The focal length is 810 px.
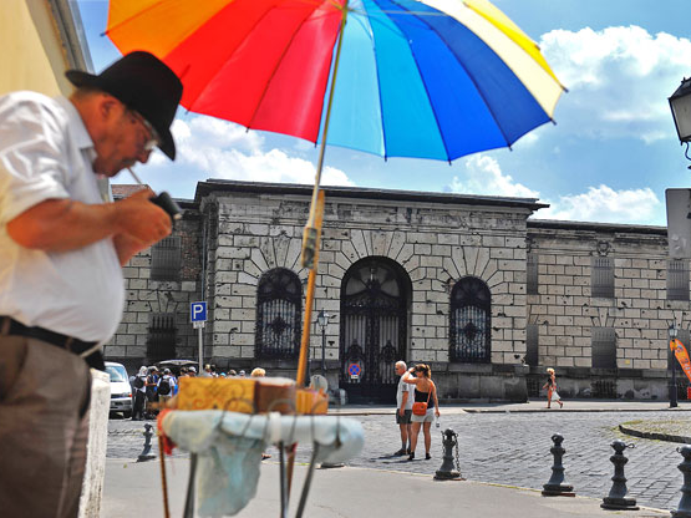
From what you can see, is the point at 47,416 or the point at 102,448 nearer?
the point at 47,416

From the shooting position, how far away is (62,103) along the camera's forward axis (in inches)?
109

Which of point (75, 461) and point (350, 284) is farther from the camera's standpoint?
point (350, 284)

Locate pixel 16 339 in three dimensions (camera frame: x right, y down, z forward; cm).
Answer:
(-101, 25, 252)

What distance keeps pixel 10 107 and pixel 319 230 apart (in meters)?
1.50

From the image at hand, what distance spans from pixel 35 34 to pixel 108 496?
5.97 meters

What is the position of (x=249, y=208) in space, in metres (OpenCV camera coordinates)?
(-3.69, -1.94, 31.42)

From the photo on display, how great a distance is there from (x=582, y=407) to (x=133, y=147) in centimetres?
2970

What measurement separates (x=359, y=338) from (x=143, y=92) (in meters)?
29.4

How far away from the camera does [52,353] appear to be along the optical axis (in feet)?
8.44

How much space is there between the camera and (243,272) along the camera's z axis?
31.0 metres

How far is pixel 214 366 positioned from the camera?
2984 centimetres

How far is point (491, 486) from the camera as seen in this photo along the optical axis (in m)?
10.7

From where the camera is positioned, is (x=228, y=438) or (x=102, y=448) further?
(x=102, y=448)

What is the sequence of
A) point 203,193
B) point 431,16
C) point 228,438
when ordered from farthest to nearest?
1. point 203,193
2. point 431,16
3. point 228,438

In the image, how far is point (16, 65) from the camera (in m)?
4.49

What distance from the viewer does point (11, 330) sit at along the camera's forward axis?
2.53 m

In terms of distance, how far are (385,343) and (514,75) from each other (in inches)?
1104

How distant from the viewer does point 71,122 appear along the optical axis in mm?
2704

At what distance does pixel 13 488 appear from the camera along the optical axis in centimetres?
246

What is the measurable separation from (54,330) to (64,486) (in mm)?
494

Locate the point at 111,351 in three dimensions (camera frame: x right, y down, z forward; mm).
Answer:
(-9453, 3747, 33070)

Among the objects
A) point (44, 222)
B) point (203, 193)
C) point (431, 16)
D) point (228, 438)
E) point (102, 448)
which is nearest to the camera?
point (44, 222)
